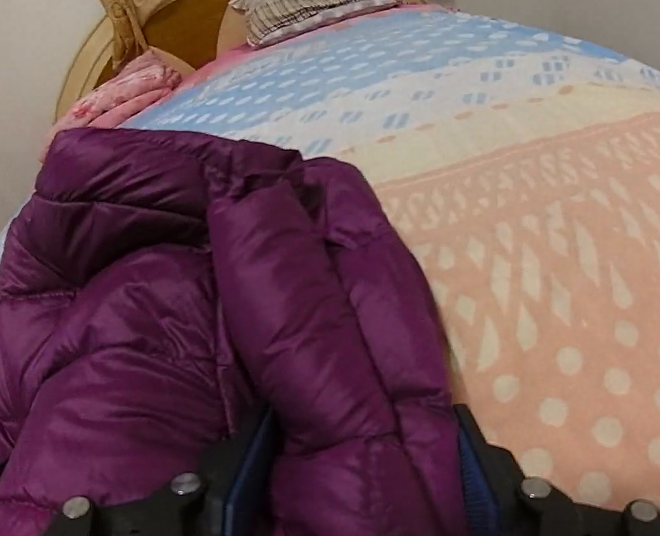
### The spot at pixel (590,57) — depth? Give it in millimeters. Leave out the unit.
333

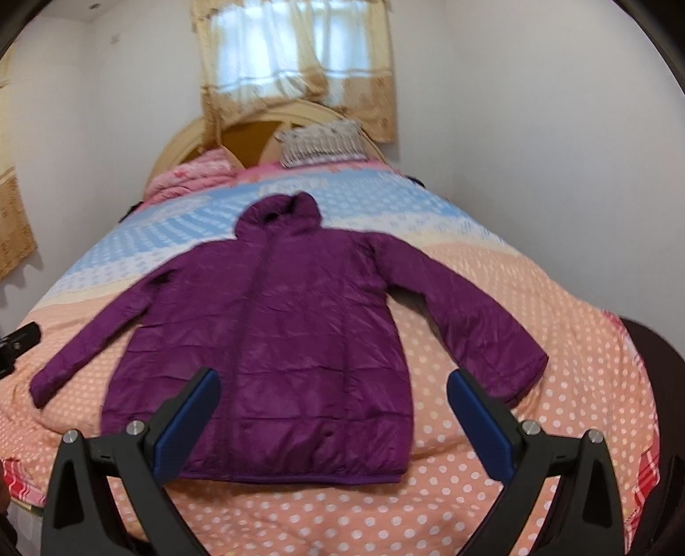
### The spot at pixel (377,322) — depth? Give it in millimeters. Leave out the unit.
353

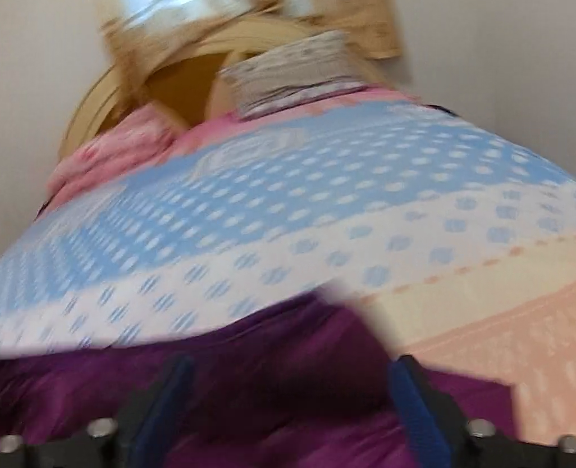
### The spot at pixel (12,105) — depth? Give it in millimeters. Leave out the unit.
1480

